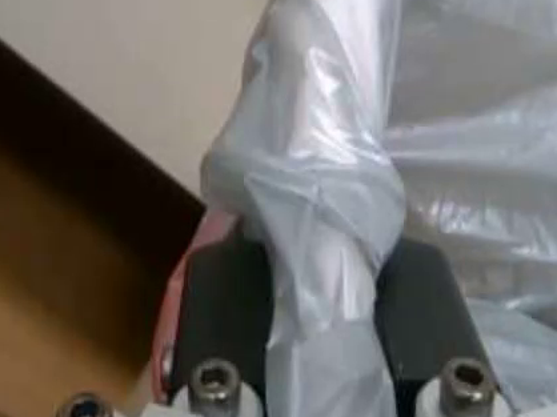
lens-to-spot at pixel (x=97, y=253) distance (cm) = 60.0
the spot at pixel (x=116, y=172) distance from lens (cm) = 67.7
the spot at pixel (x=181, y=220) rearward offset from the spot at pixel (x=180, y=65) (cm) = 36.6
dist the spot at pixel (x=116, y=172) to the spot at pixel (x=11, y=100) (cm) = 11.7
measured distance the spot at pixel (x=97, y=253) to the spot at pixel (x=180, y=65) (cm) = 30.7
